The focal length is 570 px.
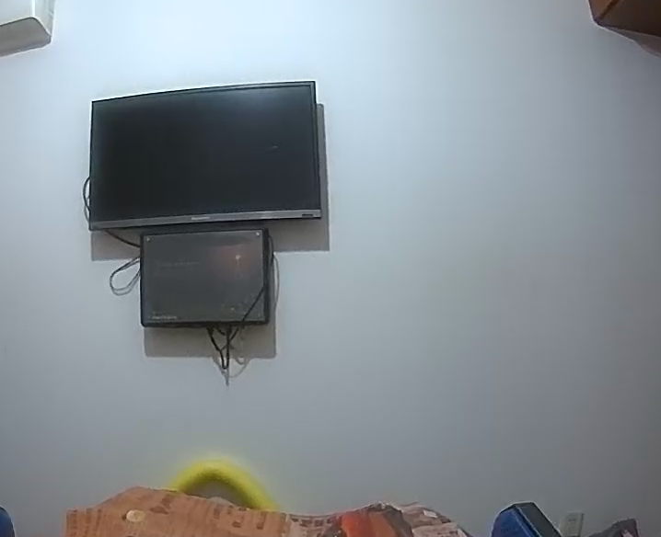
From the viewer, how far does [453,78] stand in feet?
5.88

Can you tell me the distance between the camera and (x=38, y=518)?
1.64 m

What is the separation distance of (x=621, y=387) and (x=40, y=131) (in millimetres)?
2166

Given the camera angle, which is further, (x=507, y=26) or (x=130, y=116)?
(x=507, y=26)

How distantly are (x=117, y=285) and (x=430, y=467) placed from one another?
1146 mm

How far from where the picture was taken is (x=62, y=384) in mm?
1683

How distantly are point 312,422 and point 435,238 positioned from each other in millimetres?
680

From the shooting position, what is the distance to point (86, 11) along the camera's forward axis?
1.80 meters

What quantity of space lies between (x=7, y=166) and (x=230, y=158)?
81.8 centimetres

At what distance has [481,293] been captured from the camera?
1.73 metres

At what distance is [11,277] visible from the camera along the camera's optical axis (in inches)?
67.39

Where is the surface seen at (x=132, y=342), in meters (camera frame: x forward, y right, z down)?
(1.702, -0.621, 0.226)

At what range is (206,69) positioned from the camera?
1.78m

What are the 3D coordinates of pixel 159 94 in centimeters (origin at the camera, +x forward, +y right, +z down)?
(169.7, -52.1, -56.8)

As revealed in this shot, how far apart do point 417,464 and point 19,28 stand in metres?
2.02

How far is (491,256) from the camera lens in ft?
5.72

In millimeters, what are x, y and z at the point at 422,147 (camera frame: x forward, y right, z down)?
(1768, 294, -386)

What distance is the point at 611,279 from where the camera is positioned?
174.7cm

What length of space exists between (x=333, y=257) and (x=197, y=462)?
766 millimetres
